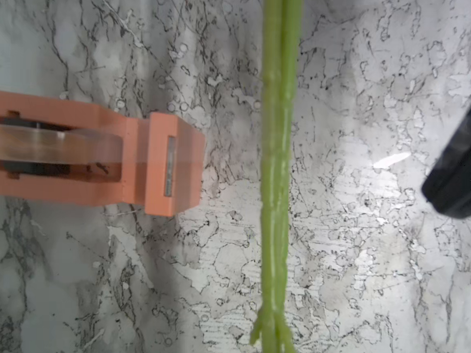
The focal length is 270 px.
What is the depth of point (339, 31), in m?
0.166
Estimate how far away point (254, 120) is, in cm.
17.1
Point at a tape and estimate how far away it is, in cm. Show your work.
Pixel: (56, 154)
Edge pixels: (43, 163), (45, 129)
Size in pixels = sqrt((45 - 43)**2 + (163 - 129)**2) = 34 px
True size ~ 1.4 cm
Distance from the camera = focal length * true size / size in pixels = 270 * 1.4 / 34 = 11.1 cm
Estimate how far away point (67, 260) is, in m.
0.177
